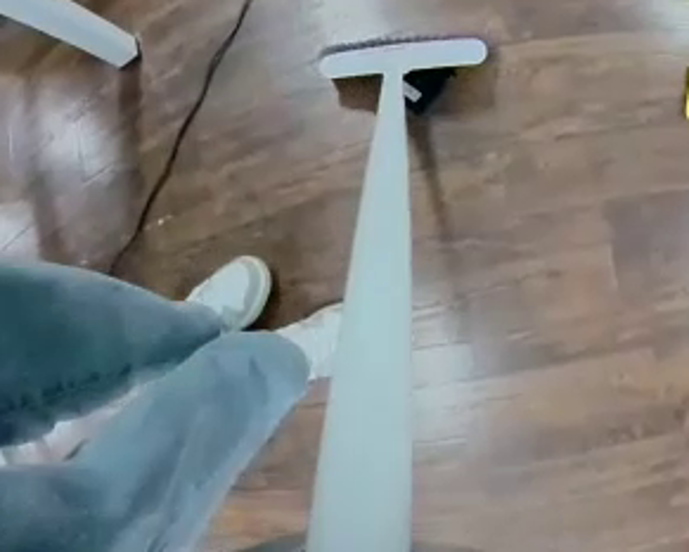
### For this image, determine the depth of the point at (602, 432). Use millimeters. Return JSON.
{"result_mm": 467}

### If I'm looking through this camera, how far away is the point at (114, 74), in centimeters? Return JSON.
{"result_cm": 69.3}

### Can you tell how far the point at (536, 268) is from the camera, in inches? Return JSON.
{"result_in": 19.6}

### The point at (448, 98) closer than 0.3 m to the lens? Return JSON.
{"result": false}

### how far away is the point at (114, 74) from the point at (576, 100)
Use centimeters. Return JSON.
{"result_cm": 88.6}

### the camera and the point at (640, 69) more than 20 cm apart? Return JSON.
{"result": true}

